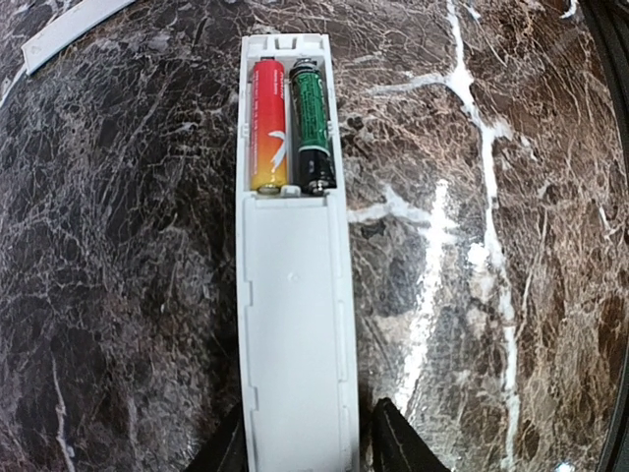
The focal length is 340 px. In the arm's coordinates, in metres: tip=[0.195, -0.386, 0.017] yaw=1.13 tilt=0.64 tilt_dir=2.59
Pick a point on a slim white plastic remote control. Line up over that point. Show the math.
Slim white plastic remote control: at (295, 295)
Going straight down, the gripper lands at: (314, 416)
Error right in the image ~ -0.006 m
Error up in the image ~ 0.036 m
Image right, in the arm's axes = (cos(yaw), sin(yaw)) = (cos(1.13), sin(1.13)) = (0.427, 0.904)
Image up, in the arm's axes = (-sin(yaw), cos(yaw)) = (-0.904, 0.427)
Move = error right * image right + error up * image up = -0.006 * (0.427, 0.904) + 0.036 * (-0.904, 0.427) = (-0.035, 0.010) m
Goal = tip + move = (0.195, -0.386) + (-0.035, 0.010) = (0.160, -0.376) m
Distance to move = sqrt((-0.035)**2 + 0.010**2) = 0.036 m
Lined up before moving (within 0.02 m)? 0.036 >= 0.02, so no
